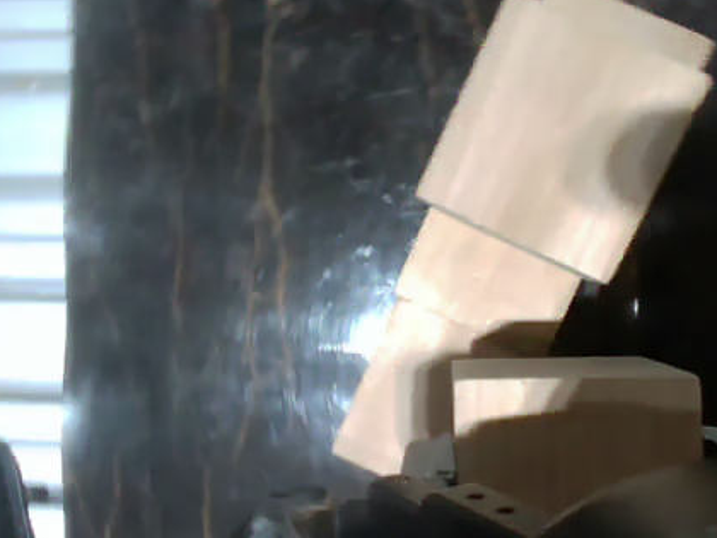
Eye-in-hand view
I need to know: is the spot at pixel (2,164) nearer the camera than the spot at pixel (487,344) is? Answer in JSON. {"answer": false}
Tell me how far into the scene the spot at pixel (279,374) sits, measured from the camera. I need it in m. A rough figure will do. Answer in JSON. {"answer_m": 0.33}
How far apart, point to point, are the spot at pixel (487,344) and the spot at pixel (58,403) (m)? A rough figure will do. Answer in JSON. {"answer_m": 0.20}
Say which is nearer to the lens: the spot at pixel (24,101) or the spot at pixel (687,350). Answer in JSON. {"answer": "spot at pixel (687,350)"}
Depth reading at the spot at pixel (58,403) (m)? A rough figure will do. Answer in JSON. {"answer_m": 0.35}
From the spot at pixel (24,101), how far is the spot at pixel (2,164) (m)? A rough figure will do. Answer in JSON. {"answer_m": 0.03}
